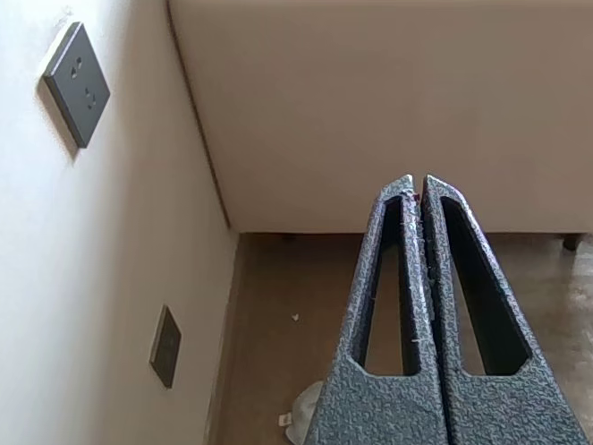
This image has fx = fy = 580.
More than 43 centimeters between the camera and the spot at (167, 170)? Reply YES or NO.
YES
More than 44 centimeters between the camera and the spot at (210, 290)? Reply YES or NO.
YES
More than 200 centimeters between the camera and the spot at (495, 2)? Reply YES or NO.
NO
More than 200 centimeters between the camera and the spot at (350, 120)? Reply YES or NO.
NO
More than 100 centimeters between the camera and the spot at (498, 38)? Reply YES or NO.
NO
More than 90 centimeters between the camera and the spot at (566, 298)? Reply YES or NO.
YES
